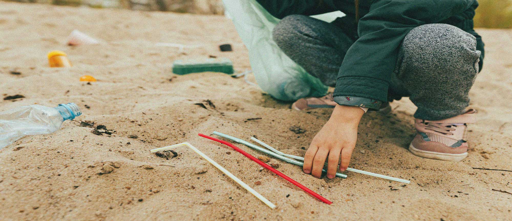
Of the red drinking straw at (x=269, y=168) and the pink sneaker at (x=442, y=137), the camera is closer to the red drinking straw.
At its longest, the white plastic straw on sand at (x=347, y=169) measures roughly 21 centimeters.
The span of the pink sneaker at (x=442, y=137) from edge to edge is 6 centimeters.
